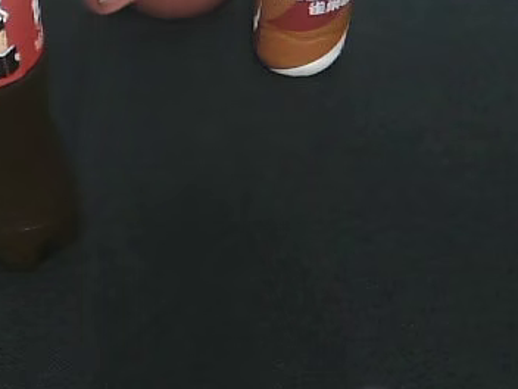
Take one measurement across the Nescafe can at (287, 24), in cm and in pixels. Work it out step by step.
True size ~ 4.3 cm
Edges: (253, 24), (349, 24)
Size in pixels = 349 - 253 = 96 px
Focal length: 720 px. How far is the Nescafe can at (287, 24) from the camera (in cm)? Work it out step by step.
Depth = focal length * true size / size in pixels = 720 * 4.3 / 96 = 32.2 cm
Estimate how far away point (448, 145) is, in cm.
30.8
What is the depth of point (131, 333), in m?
0.260
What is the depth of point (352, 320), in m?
0.260
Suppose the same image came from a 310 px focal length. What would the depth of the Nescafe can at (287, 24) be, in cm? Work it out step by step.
Depth = focal length * true size / size in pixels = 310 * 4.3 / 96 = 13.9 cm
